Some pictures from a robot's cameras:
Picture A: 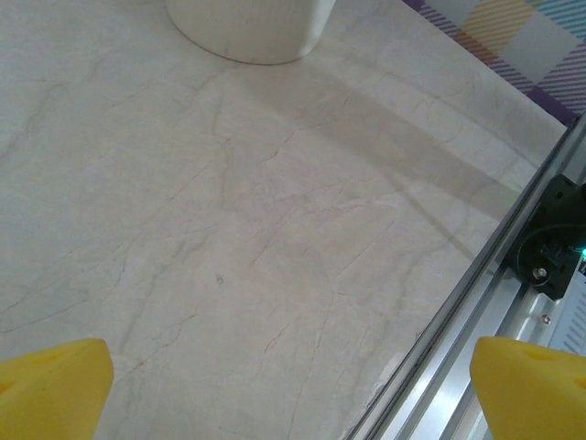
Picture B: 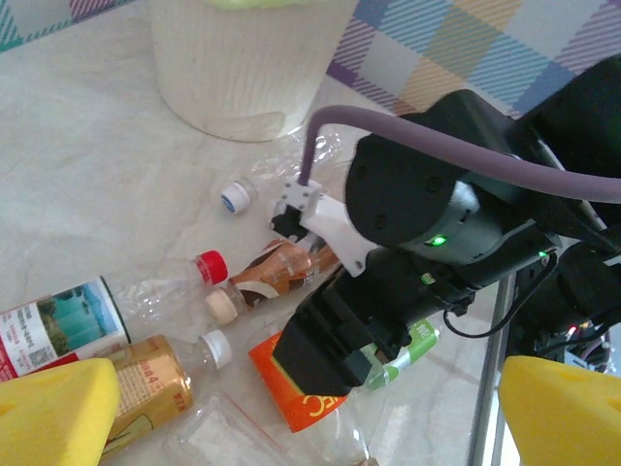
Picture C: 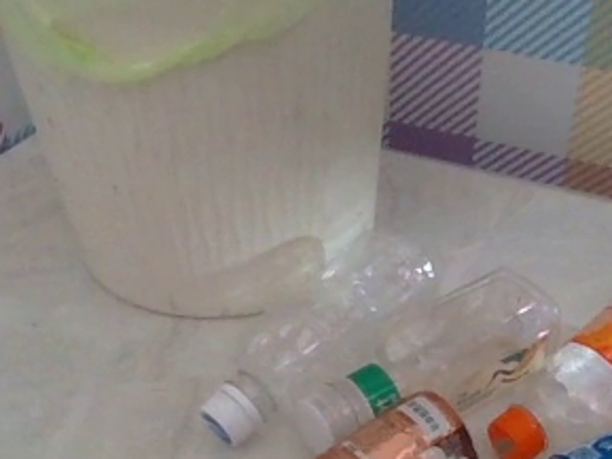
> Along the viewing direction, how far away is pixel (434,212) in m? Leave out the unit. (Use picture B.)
0.142
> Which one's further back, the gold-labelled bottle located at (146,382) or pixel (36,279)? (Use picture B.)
pixel (36,279)
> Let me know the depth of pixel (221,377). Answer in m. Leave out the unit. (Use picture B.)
0.344
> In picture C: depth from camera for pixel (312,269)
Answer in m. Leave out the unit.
0.566
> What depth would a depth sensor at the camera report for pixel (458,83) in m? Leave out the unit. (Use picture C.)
0.770
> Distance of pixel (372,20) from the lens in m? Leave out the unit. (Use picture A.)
0.584
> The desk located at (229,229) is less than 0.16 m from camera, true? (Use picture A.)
No
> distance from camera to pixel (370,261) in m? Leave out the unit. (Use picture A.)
0.362
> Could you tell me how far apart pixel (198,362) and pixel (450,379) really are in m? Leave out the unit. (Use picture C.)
0.165
